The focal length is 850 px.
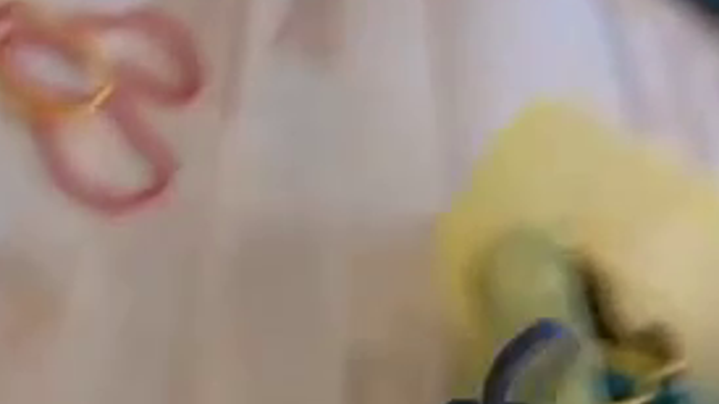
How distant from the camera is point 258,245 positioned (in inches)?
11.31

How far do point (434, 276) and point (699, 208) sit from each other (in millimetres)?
124

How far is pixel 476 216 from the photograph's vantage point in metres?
0.315

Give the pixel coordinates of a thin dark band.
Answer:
(515, 355)

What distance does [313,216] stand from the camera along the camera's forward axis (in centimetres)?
31.0

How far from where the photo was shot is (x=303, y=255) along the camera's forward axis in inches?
11.63

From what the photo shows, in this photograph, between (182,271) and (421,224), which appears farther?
(421,224)

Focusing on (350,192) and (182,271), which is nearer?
(182,271)

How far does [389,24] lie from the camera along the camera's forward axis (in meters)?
0.411

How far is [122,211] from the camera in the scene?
0.870 feet

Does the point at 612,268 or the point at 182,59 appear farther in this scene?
the point at 612,268

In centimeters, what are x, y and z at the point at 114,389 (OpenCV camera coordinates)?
(-6.5, 5.0, 23.0)

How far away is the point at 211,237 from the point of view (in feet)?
0.915

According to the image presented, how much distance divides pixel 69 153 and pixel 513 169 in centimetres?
14.4

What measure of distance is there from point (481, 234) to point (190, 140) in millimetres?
106

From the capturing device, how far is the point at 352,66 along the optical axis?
14.76 inches

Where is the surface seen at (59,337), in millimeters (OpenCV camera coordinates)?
(-79, 36, 230)
